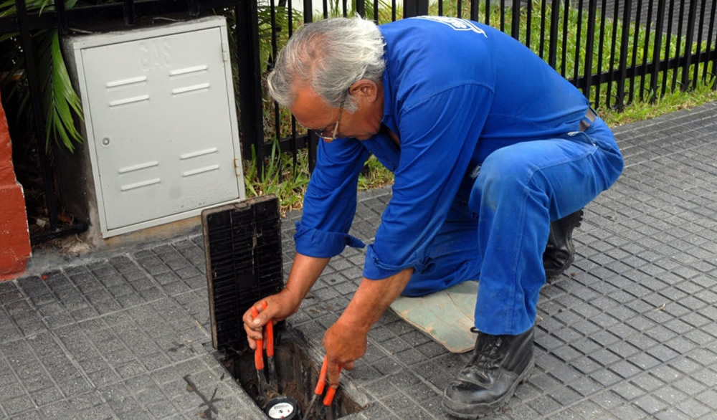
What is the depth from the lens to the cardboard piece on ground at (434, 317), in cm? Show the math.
Edges: (390, 307), (474, 307)
Real size parallel to the image plane ≈ 33.8 cm
Size in the image = 474 - 390 = 84 px
Focal length ≈ 890 px
Depth = focal length * real size / size in the image = 890 * 33.8 / 84 = 358.1 cm
